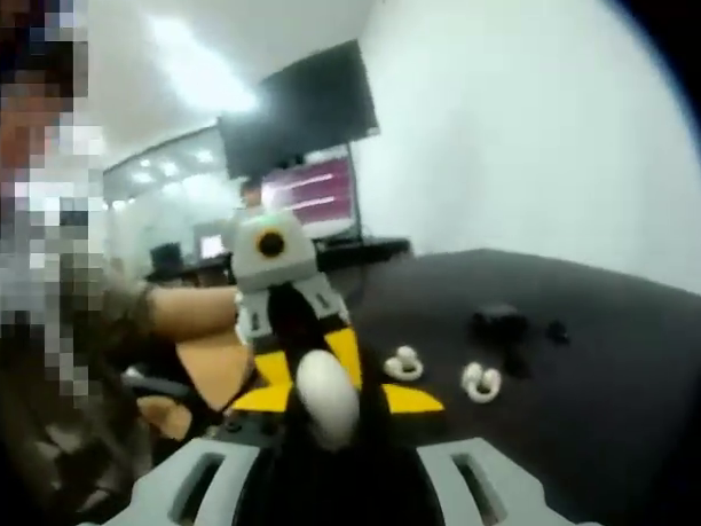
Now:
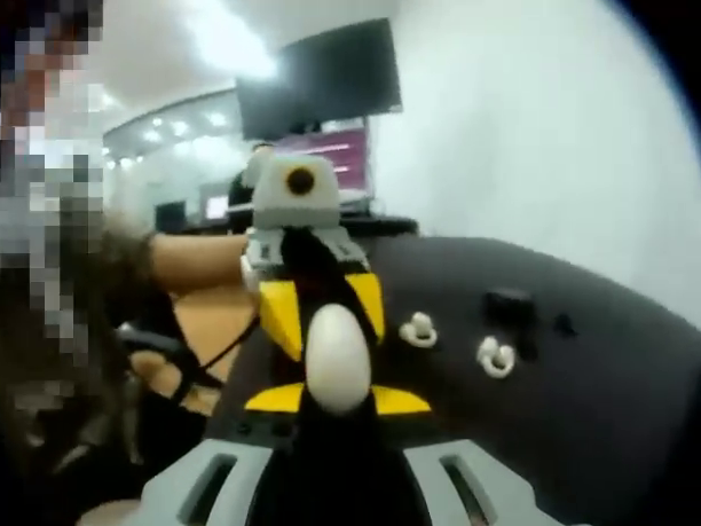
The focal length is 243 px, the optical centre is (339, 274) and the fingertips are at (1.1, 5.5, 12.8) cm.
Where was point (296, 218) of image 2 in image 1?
[274, 277]
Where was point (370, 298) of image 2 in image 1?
[348, 353]
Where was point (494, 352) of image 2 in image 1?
[479, 377]
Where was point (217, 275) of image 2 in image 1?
[214, 325]
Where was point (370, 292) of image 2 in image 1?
[348, 347]
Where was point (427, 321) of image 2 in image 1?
[412, 353]
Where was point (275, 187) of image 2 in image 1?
[248, 254]
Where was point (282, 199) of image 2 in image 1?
[257, 264]
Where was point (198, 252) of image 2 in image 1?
[194, 304]
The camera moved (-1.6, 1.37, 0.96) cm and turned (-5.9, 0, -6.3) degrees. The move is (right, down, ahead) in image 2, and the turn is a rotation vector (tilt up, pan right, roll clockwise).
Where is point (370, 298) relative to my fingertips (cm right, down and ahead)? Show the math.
In image 1: (348, 353)
Lens distortion: small
With the camera's turn undone = (348, 353) rotated by (5.9, 0, 6.3) degrees = (341, 327)
Shift in x = 341 − 370 = -29 px
Pixels from centre = 341 − 339 = 2 px
Depth = (focal length × move right − pixels from centre × move ahead) / shift = (243 × (-1.6) − 2 × 0.96) / (-29) = (-388.8 − 1.92) / (-29) = -390.72 / (-29) = 13.5 cm
Right of the camera = (x − centre x) × depth / focal length = (370 − 339) × 13.5 / 243 = 1.7 cm
Down from the camera = (y − centre y) × depth / focal length = (298 − 274) × 13.5 / 243 = 1.3 cm
Offset = (right, down, depth) − fingertips = (1.7, 1.3, 13.5) − (1.1, 5.5, 12.8) = (0.6, -4.2, 0.7) cm
Between the fingers? no
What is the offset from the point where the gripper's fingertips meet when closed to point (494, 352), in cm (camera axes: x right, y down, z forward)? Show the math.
In image 1: (479, 377)
Lens distortion: too large to triangulate
Depth ≈ 12.7 cm
Right of the camera ≈ 10.0 cm
Down from the camera ≈ 5.0 cm
Offset = (right, down, depth) − fingertips = (10.0, 5.0, 12.7) − (1.1, 5.5, 12.8) = (8.9, -0.5, -0.1) cm
Between the fingers? no
